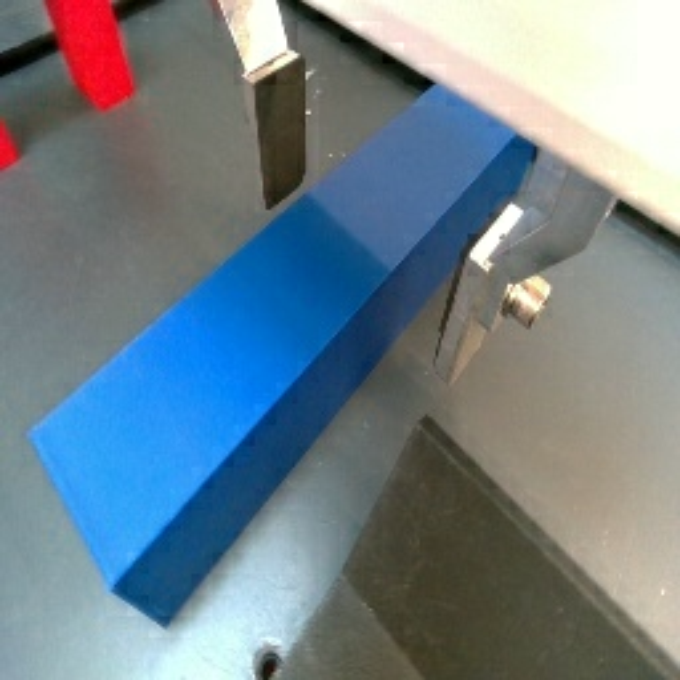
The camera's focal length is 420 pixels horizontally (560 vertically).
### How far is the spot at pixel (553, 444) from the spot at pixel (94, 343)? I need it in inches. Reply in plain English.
From the spot at pixel (553, 444) to the spot at pixel (94, 343) it is 6.5 inches.

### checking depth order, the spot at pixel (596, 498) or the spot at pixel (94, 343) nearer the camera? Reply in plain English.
Looking at the spot at pixel (596, 498) and the spot at pixel (94, 343), the camera sits closer to the spot at pixel (596, 498).

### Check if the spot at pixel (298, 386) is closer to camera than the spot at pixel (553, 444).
Yes.

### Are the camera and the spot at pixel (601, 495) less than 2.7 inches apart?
No.

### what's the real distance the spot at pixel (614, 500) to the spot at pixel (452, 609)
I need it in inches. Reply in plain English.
The distance of the spot at pixel (614, 500) from the spot at pixel (452, 609) is about 2.8 inches.

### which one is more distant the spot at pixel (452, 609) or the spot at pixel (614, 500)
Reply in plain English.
Between the spot at pixel (452, 609) and the spot at pixel (614, 500), the one lying at greater depth is the spot at pixel (614, 500).

